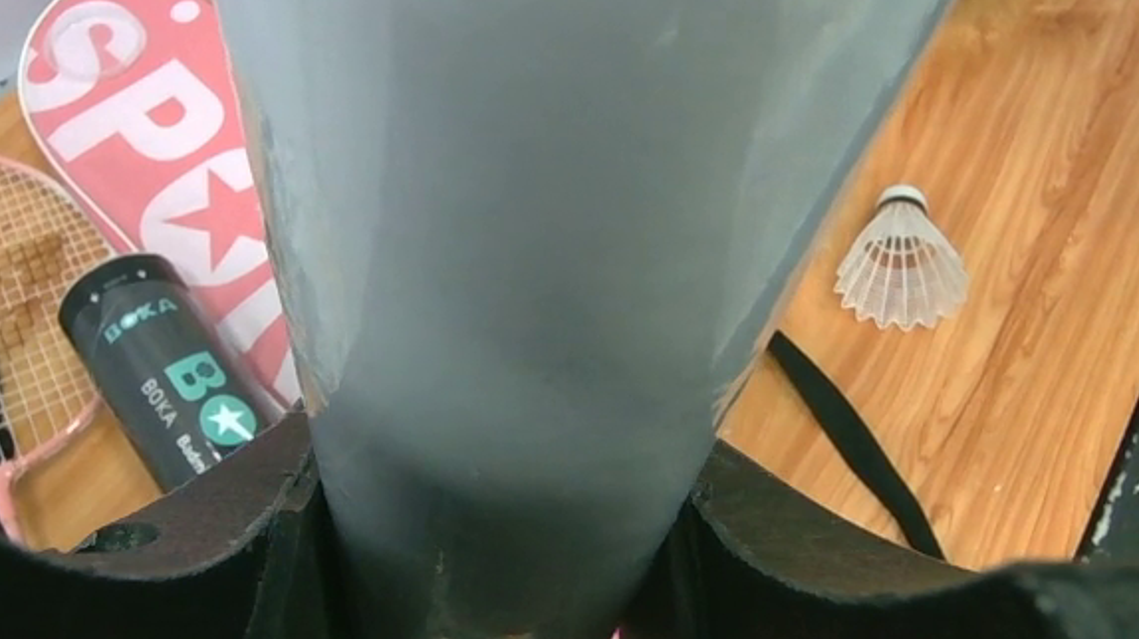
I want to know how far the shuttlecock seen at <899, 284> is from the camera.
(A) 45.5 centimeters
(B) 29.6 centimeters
A
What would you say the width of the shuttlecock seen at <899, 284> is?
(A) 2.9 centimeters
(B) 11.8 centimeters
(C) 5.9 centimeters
C
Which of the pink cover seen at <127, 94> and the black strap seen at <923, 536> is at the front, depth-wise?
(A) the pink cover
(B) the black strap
B
